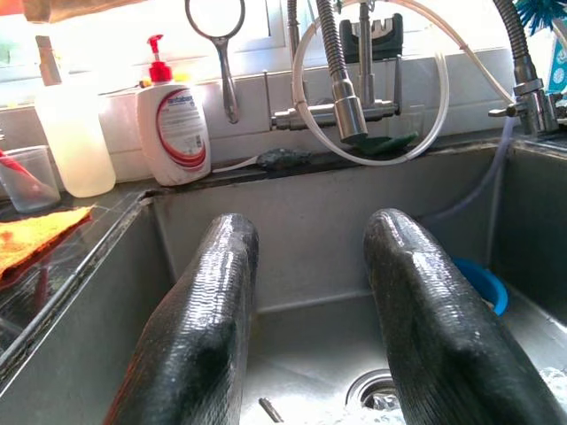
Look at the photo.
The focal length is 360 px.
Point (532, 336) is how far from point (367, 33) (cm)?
44.7 cm
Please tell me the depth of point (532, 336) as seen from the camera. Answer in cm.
44.2 cm
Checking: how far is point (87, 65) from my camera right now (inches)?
21.5 in
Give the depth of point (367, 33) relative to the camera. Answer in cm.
46.3 cm
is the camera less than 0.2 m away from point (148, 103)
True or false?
False
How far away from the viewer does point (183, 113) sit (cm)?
46.5 cm
